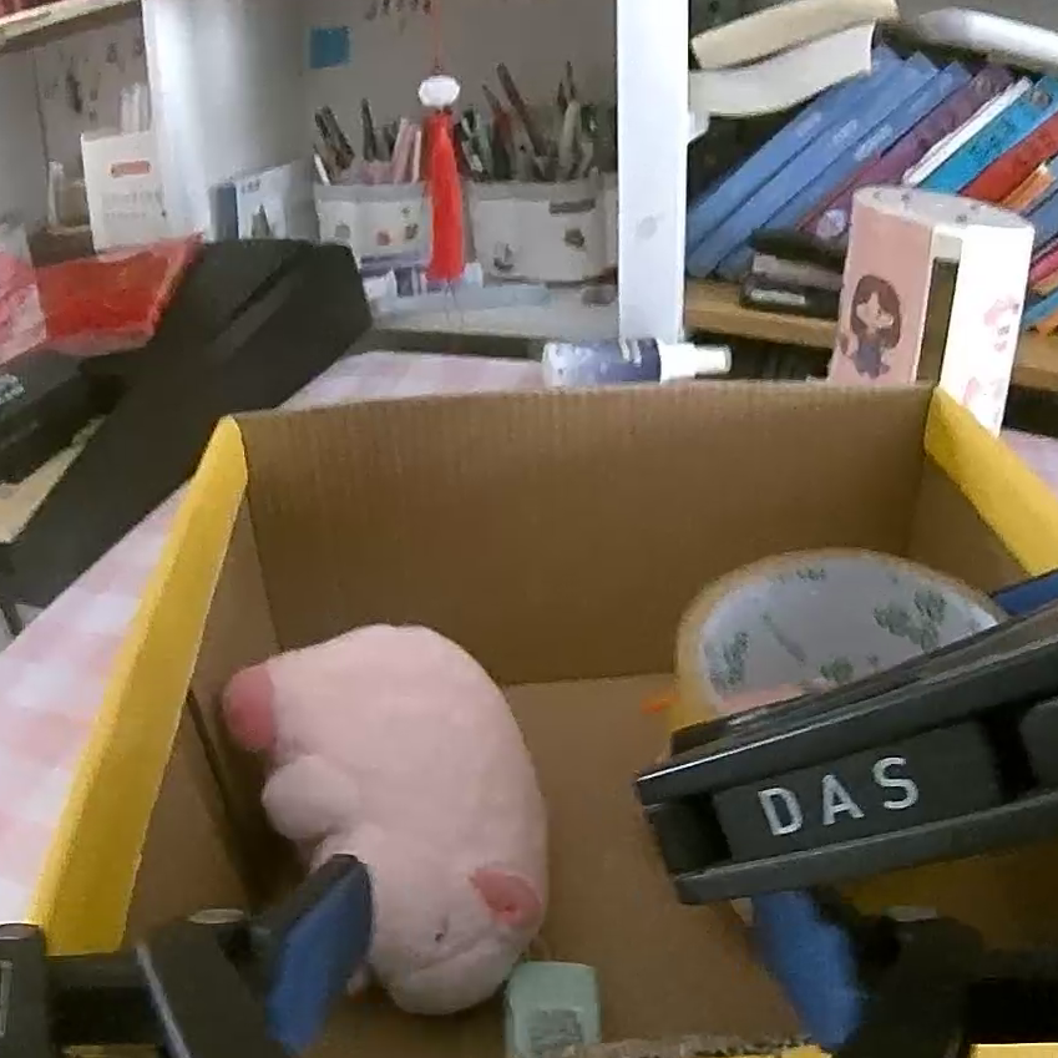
What's the real length of the larger pink plush located at (413, 784), longest dimension? No need to be exact. 10 centimeters
teleop here, will the larger pink plush located at (413, 784) fit between the pads at 16 centimeters open? Return a boolean. true
Estimate depth: the larger pink plush located at (413, 784). No need to be exact. 22 centimeters
